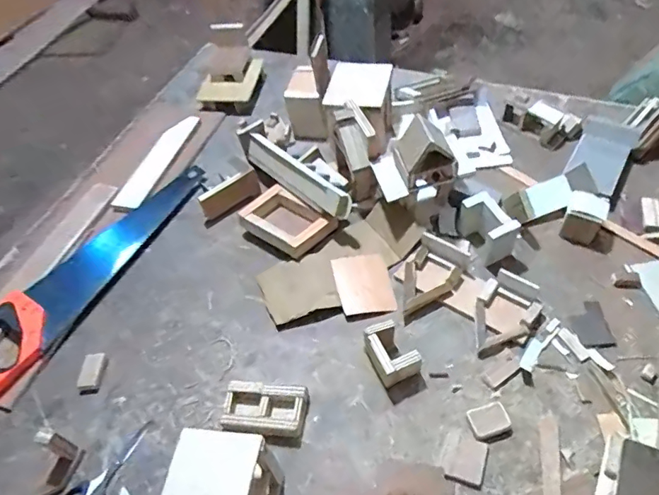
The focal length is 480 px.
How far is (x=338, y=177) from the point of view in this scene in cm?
101.1

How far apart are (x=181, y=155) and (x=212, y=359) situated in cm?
51.5

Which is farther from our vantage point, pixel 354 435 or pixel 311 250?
pixel 311 250

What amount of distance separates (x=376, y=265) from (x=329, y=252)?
0.289 feet

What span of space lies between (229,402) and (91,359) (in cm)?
25.9

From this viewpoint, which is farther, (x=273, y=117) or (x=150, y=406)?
(x=273, y=117)

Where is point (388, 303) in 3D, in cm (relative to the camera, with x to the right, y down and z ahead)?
(9.9, 9.4, 79.7)

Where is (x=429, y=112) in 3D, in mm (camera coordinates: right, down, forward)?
(218, -288, 1057)

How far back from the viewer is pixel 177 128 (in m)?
1.132

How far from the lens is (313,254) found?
34.03 inches

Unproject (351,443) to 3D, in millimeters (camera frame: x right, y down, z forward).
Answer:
(32, 273, 658)

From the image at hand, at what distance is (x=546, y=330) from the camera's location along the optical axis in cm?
73.5

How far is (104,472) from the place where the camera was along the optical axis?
672 mm

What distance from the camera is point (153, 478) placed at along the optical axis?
0.658 meters

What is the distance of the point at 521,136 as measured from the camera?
41.71 inches

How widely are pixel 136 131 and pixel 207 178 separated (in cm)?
24.7

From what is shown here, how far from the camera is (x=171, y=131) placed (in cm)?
112.5

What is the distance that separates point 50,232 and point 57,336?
257 mm

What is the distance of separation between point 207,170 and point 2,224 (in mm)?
1711

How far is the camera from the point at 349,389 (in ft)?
2.338

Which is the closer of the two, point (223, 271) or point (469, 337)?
point (469, 337)

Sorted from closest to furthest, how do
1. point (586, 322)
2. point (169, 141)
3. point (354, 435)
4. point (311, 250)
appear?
1. point (354, 435)
2. point (586, 322)
3. point (311, 250)
4. point (169, 141)

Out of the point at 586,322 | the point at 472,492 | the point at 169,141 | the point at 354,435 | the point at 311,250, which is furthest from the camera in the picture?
the point at 169,141
